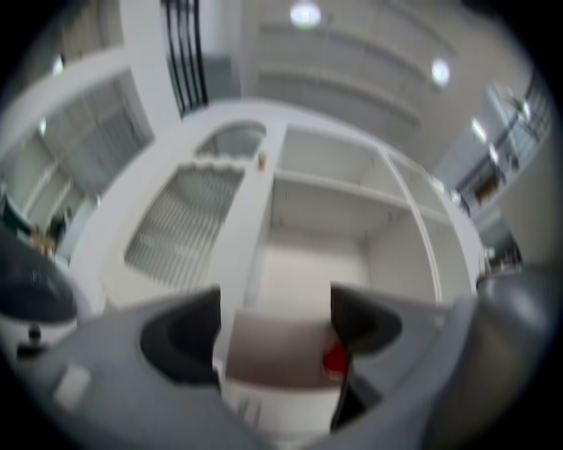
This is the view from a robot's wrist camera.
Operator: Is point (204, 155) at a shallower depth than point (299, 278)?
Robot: Yes.
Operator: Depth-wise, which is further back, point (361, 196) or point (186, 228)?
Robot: Point (361, 196).
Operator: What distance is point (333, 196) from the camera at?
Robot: Approximately 12.3 in.
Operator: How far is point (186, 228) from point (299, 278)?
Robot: Approximately 13.9 in.
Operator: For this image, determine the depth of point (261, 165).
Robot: Approximately 10.8 in.
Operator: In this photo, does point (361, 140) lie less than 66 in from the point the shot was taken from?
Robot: Yes.
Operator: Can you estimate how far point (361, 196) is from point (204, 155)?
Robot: Approximately 16.6 in.
